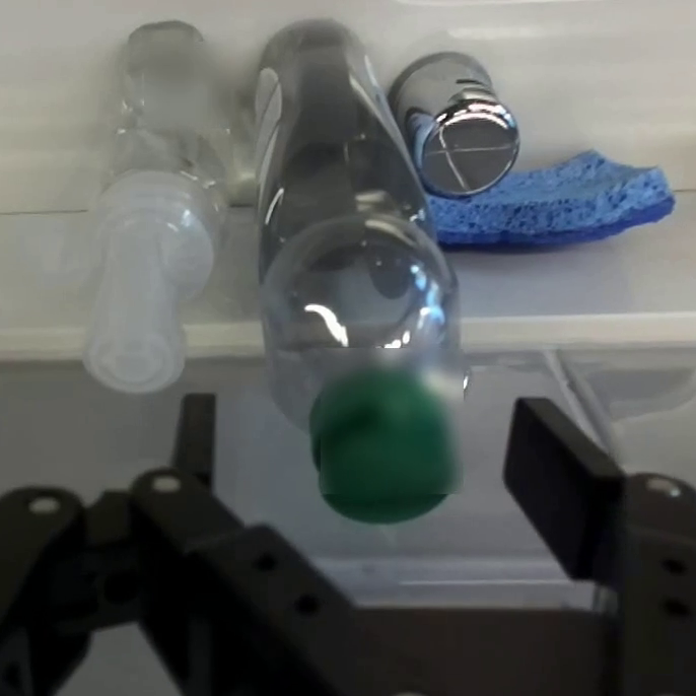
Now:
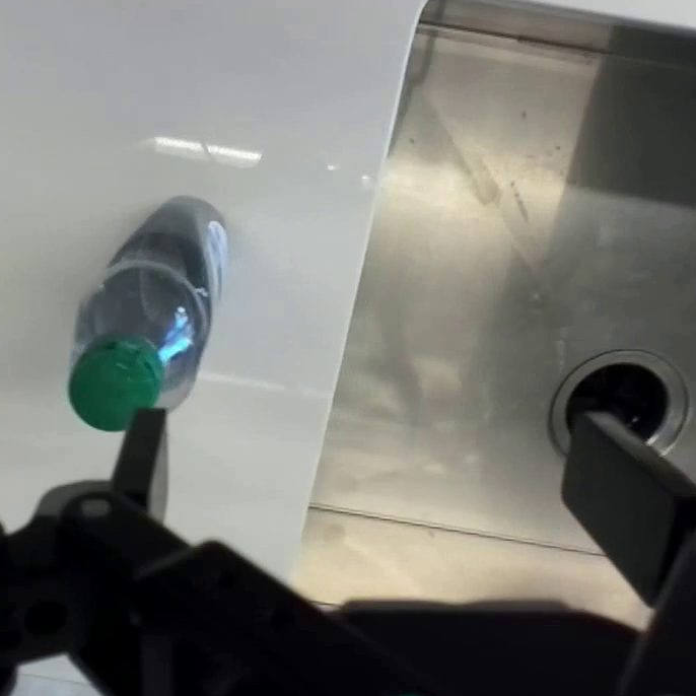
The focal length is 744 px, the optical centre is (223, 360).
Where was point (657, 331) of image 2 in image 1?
out of view
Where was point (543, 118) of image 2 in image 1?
out of view
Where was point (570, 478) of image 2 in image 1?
on the gripper
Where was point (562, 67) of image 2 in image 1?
out of view
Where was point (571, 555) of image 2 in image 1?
out of view
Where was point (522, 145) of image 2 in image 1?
out of view
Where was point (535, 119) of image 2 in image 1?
out of view
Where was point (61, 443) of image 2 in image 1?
out of view
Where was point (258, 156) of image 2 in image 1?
out of view
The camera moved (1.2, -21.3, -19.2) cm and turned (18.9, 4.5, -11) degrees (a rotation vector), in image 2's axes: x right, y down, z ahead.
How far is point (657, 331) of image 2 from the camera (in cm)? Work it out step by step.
Match in image 1: out of view, so can't triangulate
Depth by eye ≈ 63.7 cm
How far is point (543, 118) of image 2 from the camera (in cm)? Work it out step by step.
Match in image 1: out of view, so can't triangulate
Depth by eye ≈ 57.6 cm
